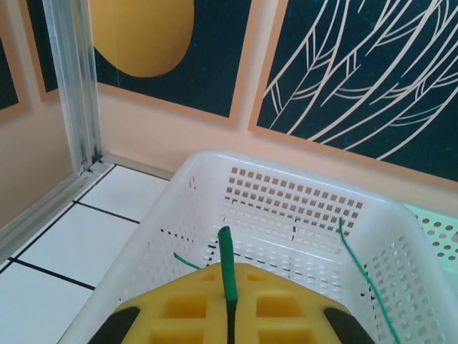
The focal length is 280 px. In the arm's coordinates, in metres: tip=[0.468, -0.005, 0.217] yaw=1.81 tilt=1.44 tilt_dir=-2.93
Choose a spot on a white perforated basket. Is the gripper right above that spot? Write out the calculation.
White perforated basket: pixel (300, 194)
Spot straight below the gripper: below the image
Gap right in the image ≈ 0.112 m
Gap up in the image ≈ 0.219 m
Image right, in the arm's axes = (cos(yaw), sin(yaw)) = (cos(1.81), sin(1.81)) = (-0.237, 0.972)
Image up, in the arm's axes = (-sin(yaw), cos(yaw)) = (-0.972, -0.237)
Move = gap right · image right + gap up · image up = 0.112 · (-0.237, 0.972) + 0.219 · (-0.972, -0.237) = (-0.239, 0.057) m
Goal = tip + move = (0.468, -0.005) + (-0.239, 0.057) = (0.229, 0.052) m
Length of the move = √((-0.239)² + 0.057²) = 0.246 m
Lined up (within 0.02 m)? 0.246 ≥ 0.02, so no
